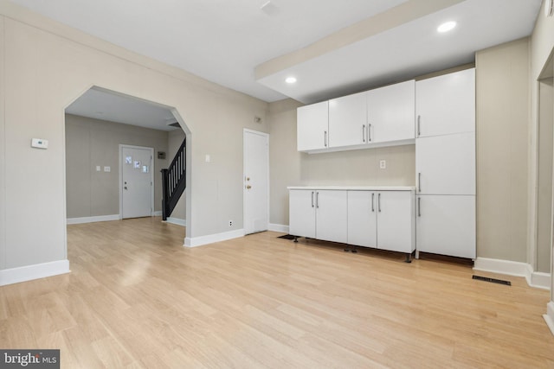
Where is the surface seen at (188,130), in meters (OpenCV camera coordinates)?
(-1.44, -0.88, 3.99)

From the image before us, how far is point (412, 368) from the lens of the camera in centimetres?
131

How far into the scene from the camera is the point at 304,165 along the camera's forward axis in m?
4.86

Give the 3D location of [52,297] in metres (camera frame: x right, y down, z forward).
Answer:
(-1.97, 0.99, 2.15)

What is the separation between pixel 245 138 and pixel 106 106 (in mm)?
3406

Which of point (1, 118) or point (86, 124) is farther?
point (86, 124)

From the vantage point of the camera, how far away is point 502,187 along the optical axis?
2768 mm

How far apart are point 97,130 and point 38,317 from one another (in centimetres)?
623

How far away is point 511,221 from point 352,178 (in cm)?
204

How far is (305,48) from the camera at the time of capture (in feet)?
10.3

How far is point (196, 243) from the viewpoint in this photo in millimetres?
3980

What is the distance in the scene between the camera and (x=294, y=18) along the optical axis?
8.61 ft

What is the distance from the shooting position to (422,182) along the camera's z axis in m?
3.22

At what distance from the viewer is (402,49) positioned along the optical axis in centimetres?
286

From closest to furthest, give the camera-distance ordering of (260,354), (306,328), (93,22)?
(260,354) → (306,328) → (93,22)

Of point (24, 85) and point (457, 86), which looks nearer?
point (24, 85)

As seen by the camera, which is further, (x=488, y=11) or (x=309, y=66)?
(x=309, y=66)

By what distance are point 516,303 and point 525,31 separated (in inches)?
106

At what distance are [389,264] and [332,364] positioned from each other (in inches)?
79.8

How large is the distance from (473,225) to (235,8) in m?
3.56

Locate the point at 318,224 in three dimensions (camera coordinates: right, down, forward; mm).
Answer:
(679, 644, 3980)

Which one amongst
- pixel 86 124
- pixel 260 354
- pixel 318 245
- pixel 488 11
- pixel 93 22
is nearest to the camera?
pixel 260 354

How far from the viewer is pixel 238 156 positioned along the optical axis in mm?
4766
